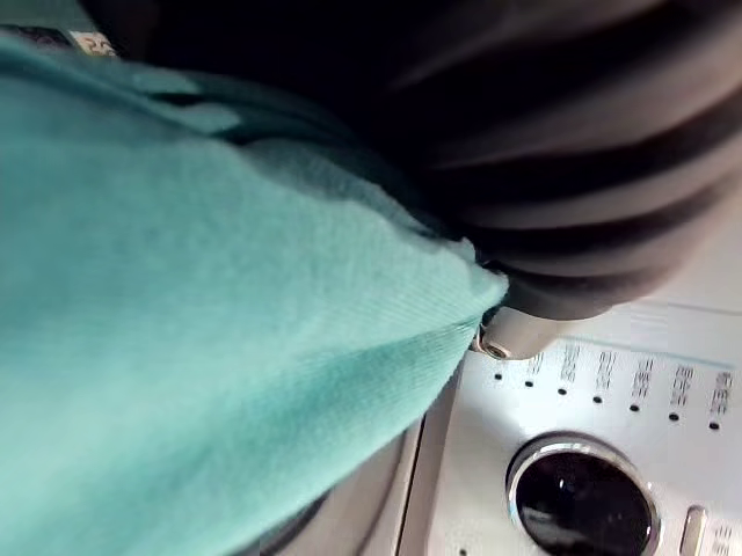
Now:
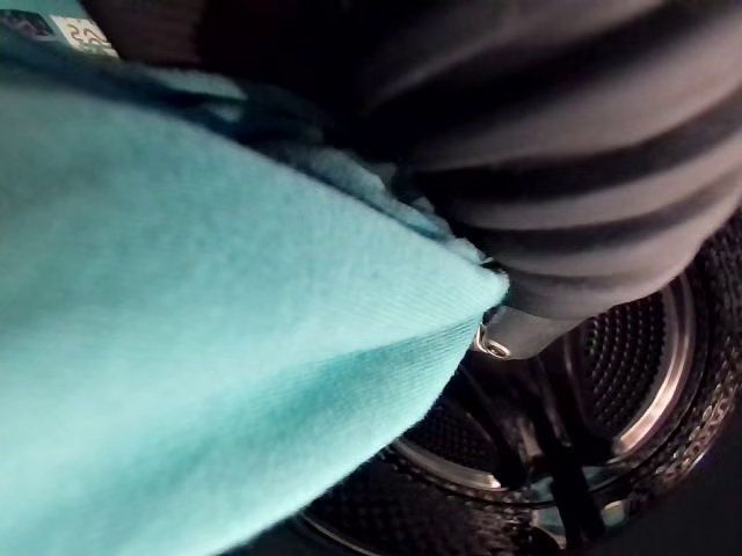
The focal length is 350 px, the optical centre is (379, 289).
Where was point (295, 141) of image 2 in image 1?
on the gripper
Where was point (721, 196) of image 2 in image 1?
on the gripper
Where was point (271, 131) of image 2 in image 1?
on the gripper
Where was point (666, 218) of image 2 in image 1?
on the gripper
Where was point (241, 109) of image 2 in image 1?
on the gripper
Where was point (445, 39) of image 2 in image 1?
on the gripper
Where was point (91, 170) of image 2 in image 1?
on the gripper
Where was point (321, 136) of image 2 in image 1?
on the gripper
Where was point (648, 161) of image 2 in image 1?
on the gripper
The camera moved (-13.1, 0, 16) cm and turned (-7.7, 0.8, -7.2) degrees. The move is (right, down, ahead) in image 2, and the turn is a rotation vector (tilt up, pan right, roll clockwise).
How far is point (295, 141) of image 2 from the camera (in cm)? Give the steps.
Same point in image 1: it moves with the camera, so can't triangulate
Estimated depth ≈ 5.5 cm
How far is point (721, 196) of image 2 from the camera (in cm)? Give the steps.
Same point in image 1: it moves with the camera, so can't triangulate
Estimated depth ≈ 9.0 cm
